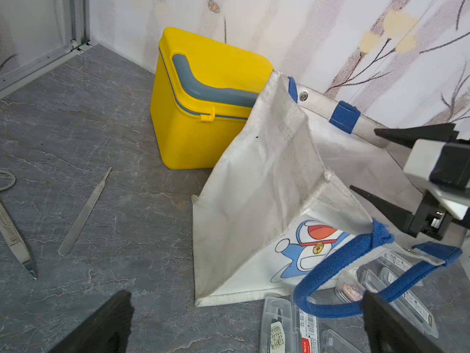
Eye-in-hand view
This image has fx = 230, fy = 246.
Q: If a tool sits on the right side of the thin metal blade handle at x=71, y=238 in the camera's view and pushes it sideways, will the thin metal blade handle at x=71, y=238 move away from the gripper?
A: yes
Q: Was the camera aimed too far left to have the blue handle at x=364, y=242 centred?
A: yes
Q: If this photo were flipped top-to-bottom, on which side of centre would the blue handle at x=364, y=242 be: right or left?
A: right
